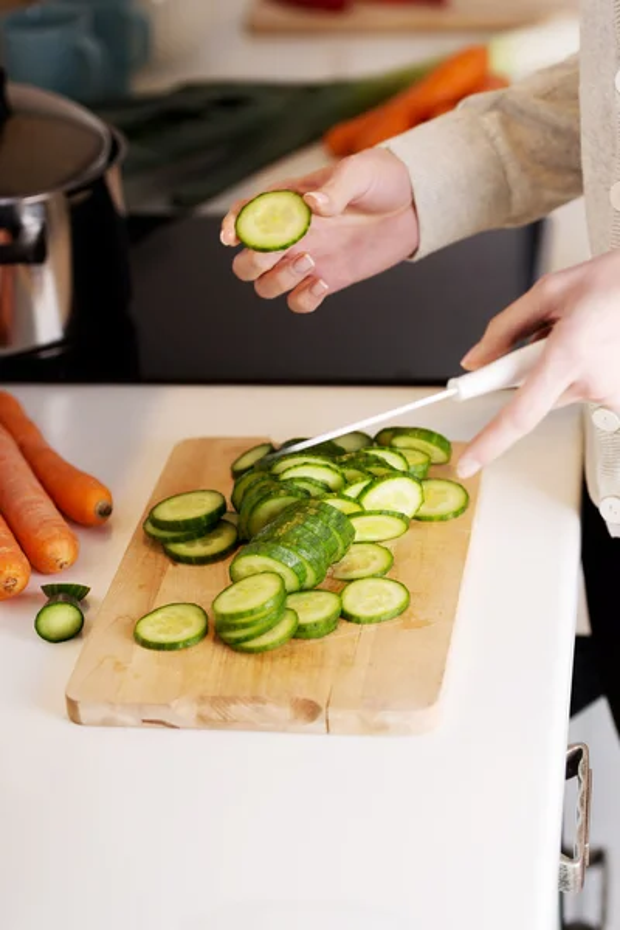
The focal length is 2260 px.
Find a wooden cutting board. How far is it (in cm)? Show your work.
Pixel: (287, 675)
Opposite edges: (86, 644), (451, 631)
Span in pixels = √((451 − 86)² + (644 − 631)²) = 365 px
Real span ≈ 21.3 cm
Depth = focal length × real span ÷ span in pixels = 2260 × 21.3 ÷ 365 = 131.9 cm
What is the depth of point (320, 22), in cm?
267.1
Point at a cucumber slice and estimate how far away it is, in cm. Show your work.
Pixel: (273, 220)
Opposite edges: (236, 233), (309, 208)
Span in pixels = √((309 − 236)² + (233 − 208)²) = 77 px
Real span ≈ 4.9 cm
Depth = focal length × real span ÷ span in pixels = 2260 × 4.9 ÷ 77 = 143.8 cm
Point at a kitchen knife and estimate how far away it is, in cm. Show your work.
Pixel: (456, 389)
Opposite edges: (264, 461), (543, 349)
Span in pixels = √((543 − 264)² + (461 − 349)²) = 301 px
Real span ≈ 18.2 cm
Depth = focal length × real span ÷ span in pixels = 2260 × 18.2 ÷ 301 = 136.7 cm
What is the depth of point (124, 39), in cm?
245.1
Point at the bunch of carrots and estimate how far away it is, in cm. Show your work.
Pixel: (417, 103)
Opposite edges: (329, 149), (489, 64)
Span in pixels = √((489 − 329)² + (149 − 64)²) = 181 px
Real span ≈ 17.3 cm
Depth = focal length × real span ÷ span in pixels = 2260 × 17.3 ÷ 181 = 216.0 cm
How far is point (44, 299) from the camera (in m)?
1.721
